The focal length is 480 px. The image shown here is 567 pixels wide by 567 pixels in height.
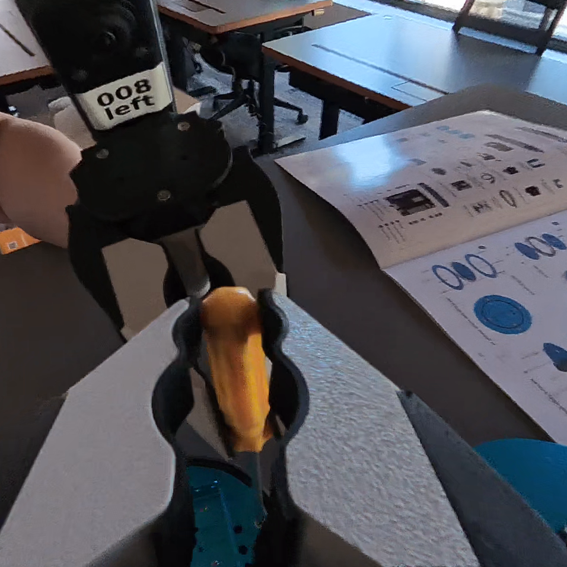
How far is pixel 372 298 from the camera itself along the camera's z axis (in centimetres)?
37.9

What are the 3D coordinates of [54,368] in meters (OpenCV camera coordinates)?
(-0.159, 0.060, 0.312)

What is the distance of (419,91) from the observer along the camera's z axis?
5.906ft

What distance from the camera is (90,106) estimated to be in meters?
0.207

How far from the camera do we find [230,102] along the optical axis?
3.516 m

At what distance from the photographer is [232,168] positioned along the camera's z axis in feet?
0.733

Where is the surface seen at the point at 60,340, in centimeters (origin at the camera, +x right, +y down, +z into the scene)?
(-16.4, 4.3, 33.2)

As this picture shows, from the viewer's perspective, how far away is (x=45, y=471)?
0.071m

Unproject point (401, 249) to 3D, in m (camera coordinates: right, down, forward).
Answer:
(0.096, -0.024, 0.418)

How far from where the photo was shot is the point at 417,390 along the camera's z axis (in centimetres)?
31.3

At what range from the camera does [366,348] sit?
0.340 metres

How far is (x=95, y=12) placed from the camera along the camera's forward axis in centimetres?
16.7
